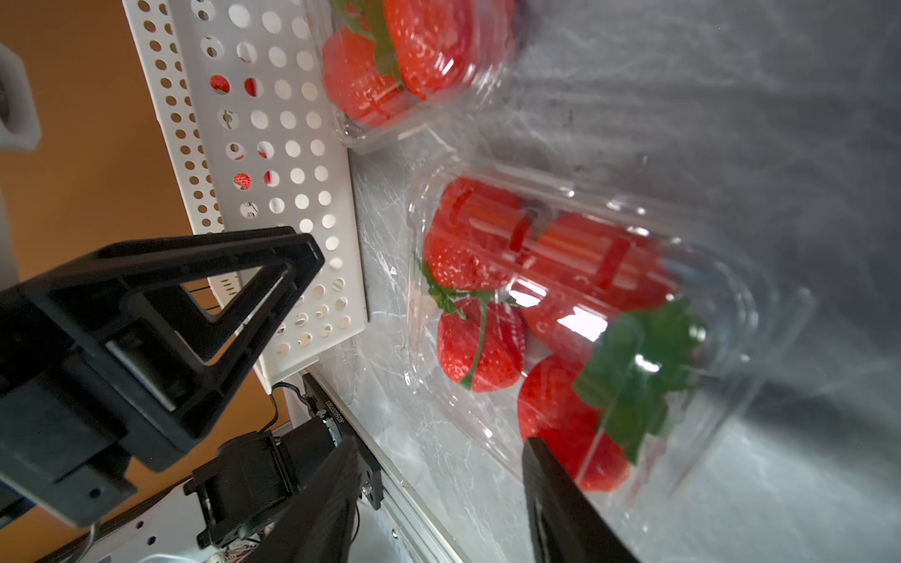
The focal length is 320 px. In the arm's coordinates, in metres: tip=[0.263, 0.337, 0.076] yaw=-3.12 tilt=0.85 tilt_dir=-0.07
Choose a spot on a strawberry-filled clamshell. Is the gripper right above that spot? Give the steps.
Strawberry-filled clamshell: at (731, 292)
Spot straight below the gripper: (520, 391)
Error right in the image ≈ 0.045 m
Error up in the image ≈ 0.047 m
Image right, in the arm's axes = (cos(yaw), sin(yaw)) = (cos(-3.12), sin(-3.12)) = (-1.000, -0.022)
Image up, in the arm's axes = (-sin(yaw), cos(yaw)) = (0.022, -1.000)
Move = error right * image right + error up * image up = 0.045 * (-1.000, -0.022) + 0.047 * (0.022, -1.000) = (-0.044, -0.048) m
Goal = tip + move = (0.263, 0.337) + (-0.044, -0.048) = (0.219, 0.289) m
Distance to move = sqrt((-0.044)^2 + (-0.048)^2) = 0.065 m
Lined up (within 0.02 m)? 0.065 >= 0.02, so no
